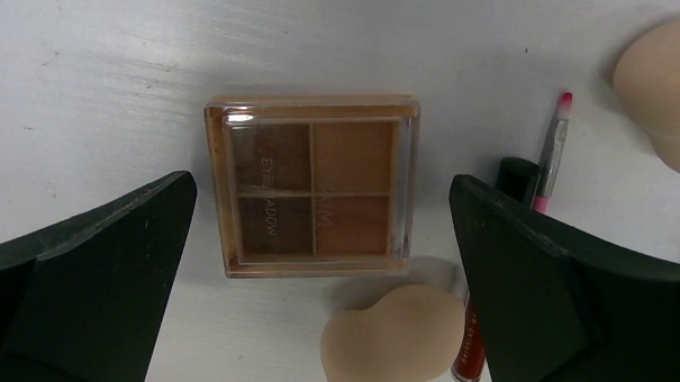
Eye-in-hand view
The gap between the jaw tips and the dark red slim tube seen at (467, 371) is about 0.11 metres.
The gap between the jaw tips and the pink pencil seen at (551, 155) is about 0.08 metres.
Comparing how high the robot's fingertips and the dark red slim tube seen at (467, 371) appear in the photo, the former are higher.
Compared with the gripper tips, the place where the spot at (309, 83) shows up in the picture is higher.
